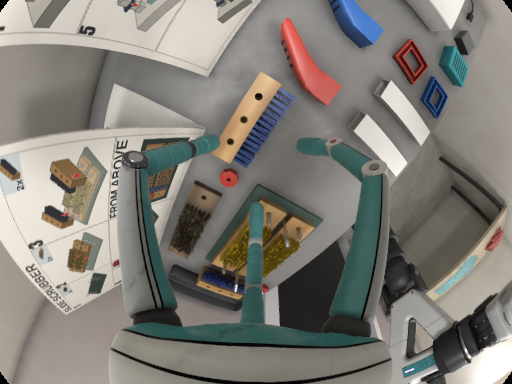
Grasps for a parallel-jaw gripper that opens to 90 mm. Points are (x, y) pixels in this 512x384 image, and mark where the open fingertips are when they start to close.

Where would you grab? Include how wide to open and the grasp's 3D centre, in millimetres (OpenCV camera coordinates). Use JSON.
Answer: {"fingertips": [[437, 59], [457, 88]], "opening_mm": 88, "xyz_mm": [365, -222, 168]}

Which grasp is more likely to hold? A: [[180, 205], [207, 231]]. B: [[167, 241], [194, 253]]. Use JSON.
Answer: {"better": "A", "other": "misses"}

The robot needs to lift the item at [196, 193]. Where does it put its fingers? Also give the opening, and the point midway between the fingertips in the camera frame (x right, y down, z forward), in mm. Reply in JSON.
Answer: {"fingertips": [[175, 212], [209, 228]], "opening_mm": 75, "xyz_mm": [-125, 56, 355]}

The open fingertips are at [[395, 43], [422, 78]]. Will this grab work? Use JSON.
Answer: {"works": true}

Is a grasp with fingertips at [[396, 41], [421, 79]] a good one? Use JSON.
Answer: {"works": true}

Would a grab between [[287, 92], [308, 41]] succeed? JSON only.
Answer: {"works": true}

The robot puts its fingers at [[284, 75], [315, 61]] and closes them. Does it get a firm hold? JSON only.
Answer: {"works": true}

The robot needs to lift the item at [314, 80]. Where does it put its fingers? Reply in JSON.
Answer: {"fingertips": [[283, 76], [313, 56]]}

